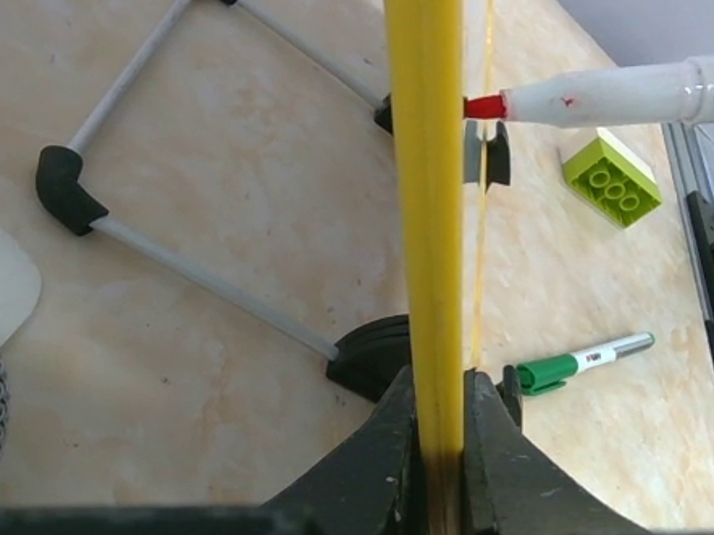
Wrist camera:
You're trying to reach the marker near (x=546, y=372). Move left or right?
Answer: right
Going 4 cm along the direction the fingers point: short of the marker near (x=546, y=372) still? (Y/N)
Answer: Y
